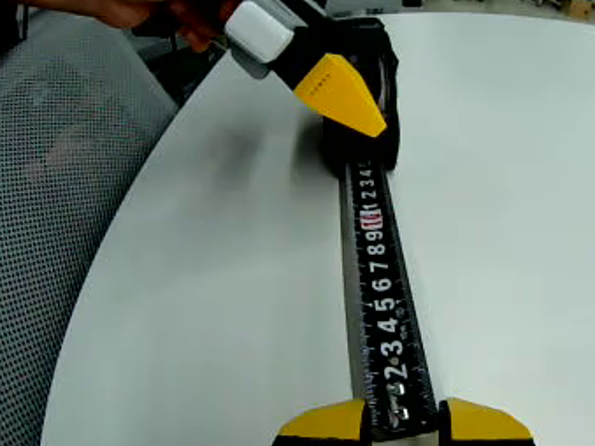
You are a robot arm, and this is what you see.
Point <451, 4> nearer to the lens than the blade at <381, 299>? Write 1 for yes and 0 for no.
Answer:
0
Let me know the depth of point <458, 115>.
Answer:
Approximately 258 mm.
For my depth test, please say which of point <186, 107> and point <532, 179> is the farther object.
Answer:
Point <186, 107>.
